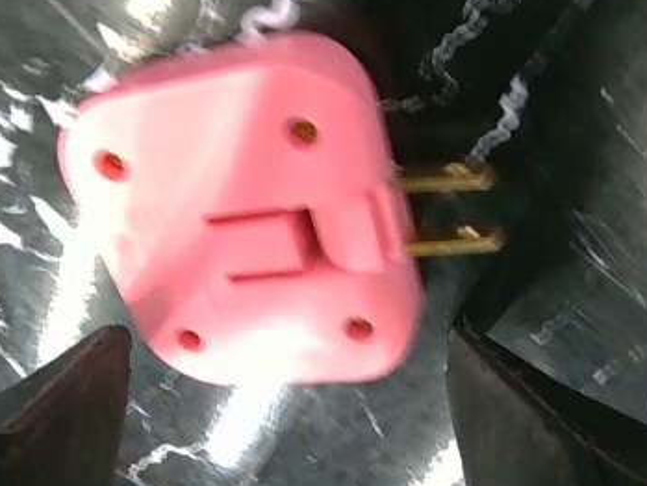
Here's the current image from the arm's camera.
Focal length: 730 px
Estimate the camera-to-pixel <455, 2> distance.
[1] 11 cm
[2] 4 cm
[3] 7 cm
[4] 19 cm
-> 1
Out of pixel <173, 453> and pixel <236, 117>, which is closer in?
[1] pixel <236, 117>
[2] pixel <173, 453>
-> 1
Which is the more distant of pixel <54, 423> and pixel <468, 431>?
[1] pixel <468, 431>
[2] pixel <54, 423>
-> 1
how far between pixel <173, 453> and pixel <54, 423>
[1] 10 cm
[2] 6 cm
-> 1
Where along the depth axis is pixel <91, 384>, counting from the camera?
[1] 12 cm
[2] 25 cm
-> 1
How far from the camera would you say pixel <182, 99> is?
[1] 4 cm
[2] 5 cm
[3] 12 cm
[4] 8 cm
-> 3
